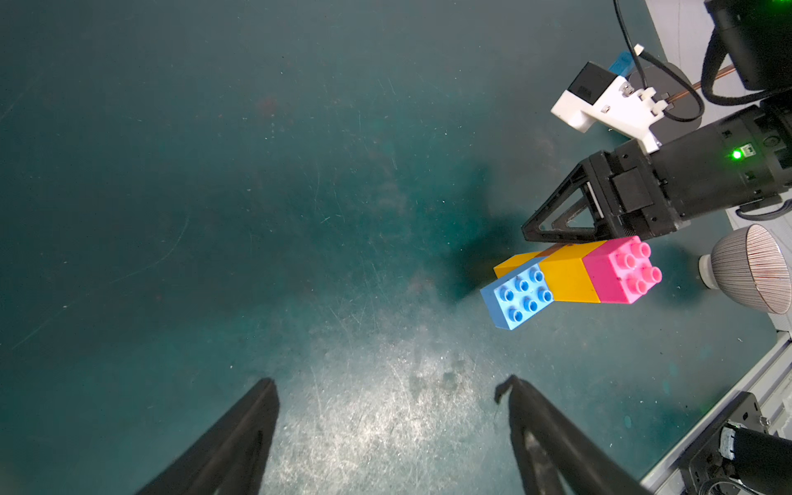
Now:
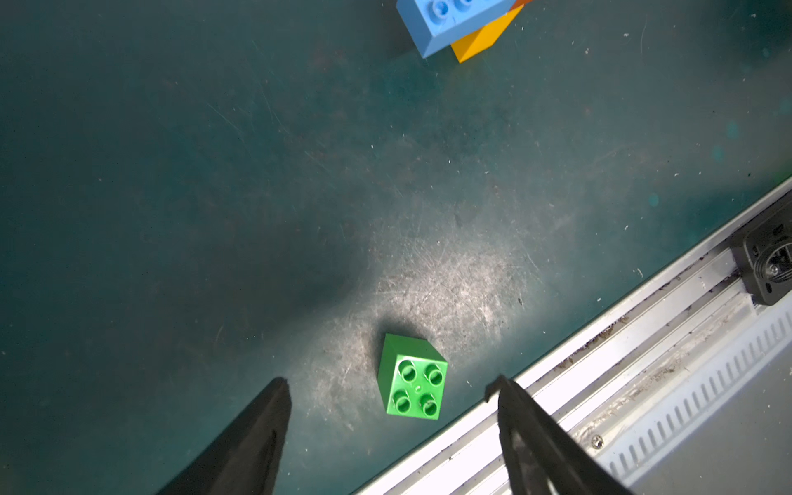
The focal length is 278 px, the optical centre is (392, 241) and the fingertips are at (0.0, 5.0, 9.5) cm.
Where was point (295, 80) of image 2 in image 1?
[396, 298]
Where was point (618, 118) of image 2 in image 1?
[604, 352]
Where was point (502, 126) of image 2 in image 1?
[531, 350]
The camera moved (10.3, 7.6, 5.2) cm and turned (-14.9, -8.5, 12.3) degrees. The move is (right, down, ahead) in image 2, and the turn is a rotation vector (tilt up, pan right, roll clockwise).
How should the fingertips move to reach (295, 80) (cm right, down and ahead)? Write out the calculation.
Same point in image 1: (396, 298)
Lens distortion: small
With the camera's turn undone = (396, 298) rotated by (14.9, 8.5, -12.3) degrees = (441, 219)
Parallax in x = 441 - 295 = 146 px
Pixels from centre = 441 - 392 = 49 px
Depth = (focal length * move right - pixels from centre * move ahead) / parallax = (278 * 10.3 - 49 * 5.2) / 146 = (2863.4 - 254.8) / 146 = 2608.6 / 146 = 17.9 cm
Right of the camera ~ -6.2 cm
Down from the camera ~ -9.8 cm
Offset = (right, down, depth) - fingertips = (-6.2, -9.8, 17.9) - (0.0, 5.0, 9.5) = (-6.2, -14.8, 8.4) cm
Would the fingertips close on that exact spot? no
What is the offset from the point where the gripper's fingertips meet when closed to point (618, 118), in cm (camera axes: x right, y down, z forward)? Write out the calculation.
Same point in image 1: (604, 352)
Lens distortion: small, but non-square pixels can throw off triangulation
Estimated depth ~ 22.7 cm
Right of the camera ~ 18.5 cm
Down from the camera ~ -9.5 cm
Offset = (right, down, depth) - fingertips = (18.5, -9.5, 22.7) - (0.0, 5.0, 9.5) = (18.5, -14.5, 13.2) cm
Would the fingertips close on that exact spot? no
